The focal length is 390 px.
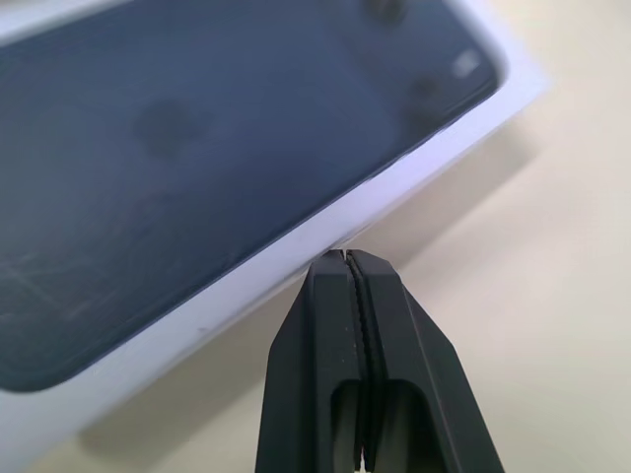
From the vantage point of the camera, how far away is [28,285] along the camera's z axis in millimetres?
81

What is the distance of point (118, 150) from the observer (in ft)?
0.301

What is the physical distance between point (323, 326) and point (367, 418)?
0.053ft

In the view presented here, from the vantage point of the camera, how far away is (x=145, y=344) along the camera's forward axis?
3.16 inches

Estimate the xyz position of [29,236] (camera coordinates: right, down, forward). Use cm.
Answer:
(-6.2, 0.0, 8.4)

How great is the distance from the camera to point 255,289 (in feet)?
0.286

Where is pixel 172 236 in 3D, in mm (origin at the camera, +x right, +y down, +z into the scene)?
(-31, 0, 88)

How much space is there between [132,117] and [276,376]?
0.071 m

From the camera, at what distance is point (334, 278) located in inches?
2.99

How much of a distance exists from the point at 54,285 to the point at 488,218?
0.436ft

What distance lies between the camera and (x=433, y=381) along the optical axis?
60 mm

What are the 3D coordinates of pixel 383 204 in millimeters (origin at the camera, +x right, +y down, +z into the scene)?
(18, -8, 98)

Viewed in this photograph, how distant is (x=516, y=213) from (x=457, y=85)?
56mm

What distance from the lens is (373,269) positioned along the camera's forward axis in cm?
7.9

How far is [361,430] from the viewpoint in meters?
0.063

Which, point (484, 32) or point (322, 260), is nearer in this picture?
point (322, 260)

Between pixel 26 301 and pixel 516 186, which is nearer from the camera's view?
pixel 26 301

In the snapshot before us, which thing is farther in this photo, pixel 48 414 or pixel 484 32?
pixel 484 32

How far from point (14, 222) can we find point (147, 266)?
3.1 centimetres

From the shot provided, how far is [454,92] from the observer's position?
114 millimetres
